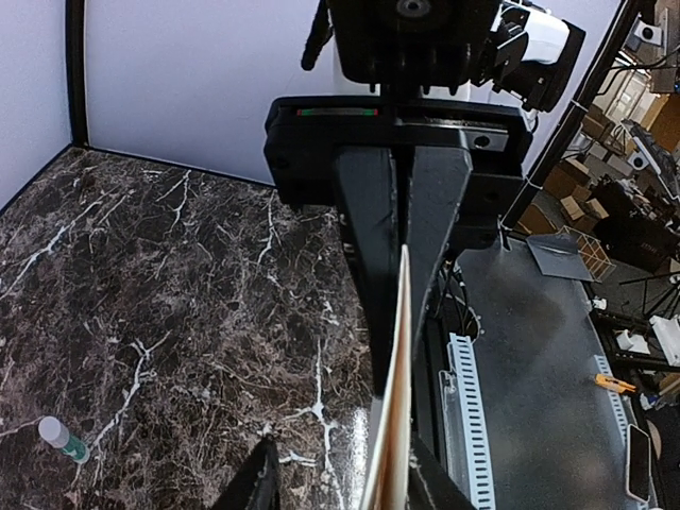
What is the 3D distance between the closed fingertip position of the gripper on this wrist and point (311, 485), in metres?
0.316

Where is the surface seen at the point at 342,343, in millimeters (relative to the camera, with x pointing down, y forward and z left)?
(118, 486, -15)

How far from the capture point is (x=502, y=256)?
0.739 metres

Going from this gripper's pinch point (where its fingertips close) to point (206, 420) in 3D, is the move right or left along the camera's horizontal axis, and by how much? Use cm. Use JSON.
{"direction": "left", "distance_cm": 14.1}

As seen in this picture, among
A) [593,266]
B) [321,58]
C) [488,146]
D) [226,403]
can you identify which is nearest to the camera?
[488,146]

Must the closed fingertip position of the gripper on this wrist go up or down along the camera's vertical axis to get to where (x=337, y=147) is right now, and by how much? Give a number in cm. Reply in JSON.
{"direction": "up", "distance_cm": 9.1}

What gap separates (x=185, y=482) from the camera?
0.305 metres

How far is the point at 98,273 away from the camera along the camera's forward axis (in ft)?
1.471

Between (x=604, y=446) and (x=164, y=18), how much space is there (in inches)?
43.09

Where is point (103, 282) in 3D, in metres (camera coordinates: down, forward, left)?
(0.036, 0.442, 0.319)

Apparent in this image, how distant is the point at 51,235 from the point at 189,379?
1.118ft

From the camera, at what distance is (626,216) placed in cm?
256.8

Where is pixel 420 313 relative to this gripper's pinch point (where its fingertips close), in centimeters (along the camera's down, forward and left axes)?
(-3.7, 1.3, -2.4)

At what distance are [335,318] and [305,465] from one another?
0.216 meters

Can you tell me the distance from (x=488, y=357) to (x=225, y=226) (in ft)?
1.558

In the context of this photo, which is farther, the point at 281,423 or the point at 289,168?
the point at 281,423

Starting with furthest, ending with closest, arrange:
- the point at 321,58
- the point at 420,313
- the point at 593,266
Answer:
the point at 593,266 → the point at 321,58 → the point at 420,313

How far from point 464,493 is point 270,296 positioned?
1.222 ft

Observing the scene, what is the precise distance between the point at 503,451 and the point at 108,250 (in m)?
0.639

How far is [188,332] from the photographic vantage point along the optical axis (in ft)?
1.424

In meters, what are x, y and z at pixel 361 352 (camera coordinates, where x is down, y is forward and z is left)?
(0.130, 0.483, -0.041)

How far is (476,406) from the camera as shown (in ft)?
1.507

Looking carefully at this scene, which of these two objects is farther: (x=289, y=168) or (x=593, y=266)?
(x=593, y=266)

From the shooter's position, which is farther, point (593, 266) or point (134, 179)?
point (593, 266)

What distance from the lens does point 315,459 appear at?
36.4 cm

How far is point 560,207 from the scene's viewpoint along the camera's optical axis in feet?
9.964

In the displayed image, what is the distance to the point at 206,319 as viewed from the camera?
0.454 m
